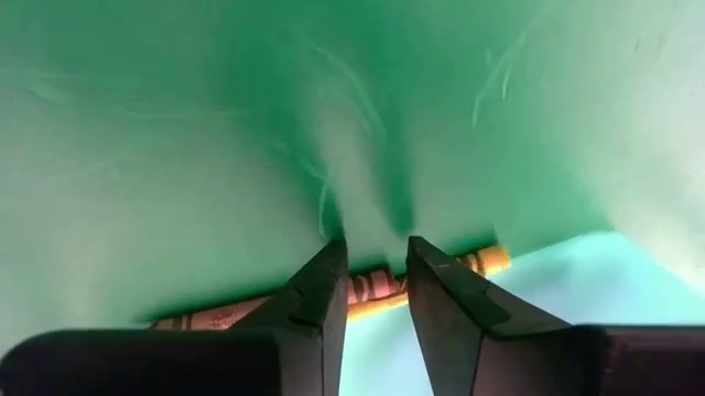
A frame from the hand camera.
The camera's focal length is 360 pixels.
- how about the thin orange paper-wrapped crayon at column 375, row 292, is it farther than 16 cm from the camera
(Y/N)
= N
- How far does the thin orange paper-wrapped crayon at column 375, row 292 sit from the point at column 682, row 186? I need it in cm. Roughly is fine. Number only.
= 11
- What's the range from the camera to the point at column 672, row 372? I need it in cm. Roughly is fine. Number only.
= 4
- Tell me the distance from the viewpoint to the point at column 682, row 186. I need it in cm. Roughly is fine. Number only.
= 12
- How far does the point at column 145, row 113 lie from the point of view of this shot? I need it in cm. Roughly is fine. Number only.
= 8
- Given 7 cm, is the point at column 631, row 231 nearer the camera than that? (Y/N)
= N
